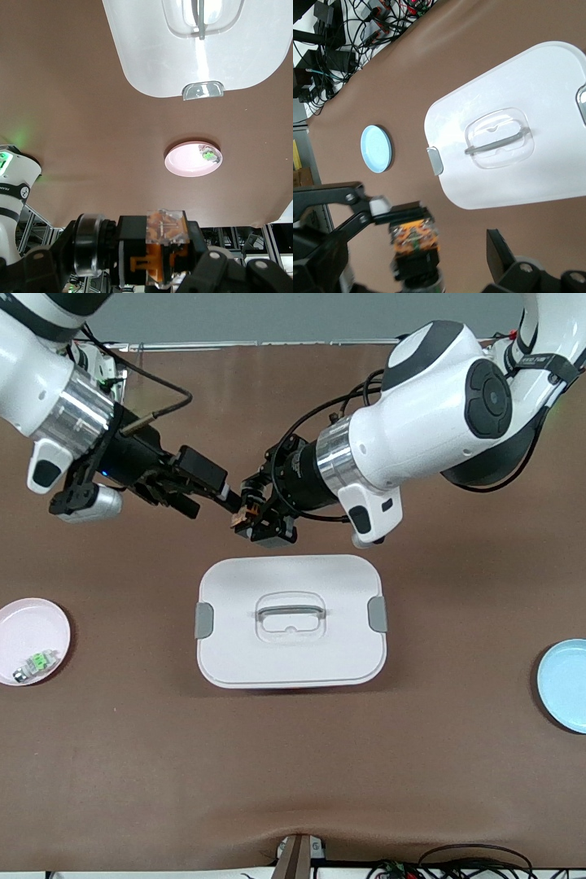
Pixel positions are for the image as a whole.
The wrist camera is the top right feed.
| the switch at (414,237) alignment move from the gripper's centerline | left 0.7 cm, down 4.1 cm |
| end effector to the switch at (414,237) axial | 7.3 cm |
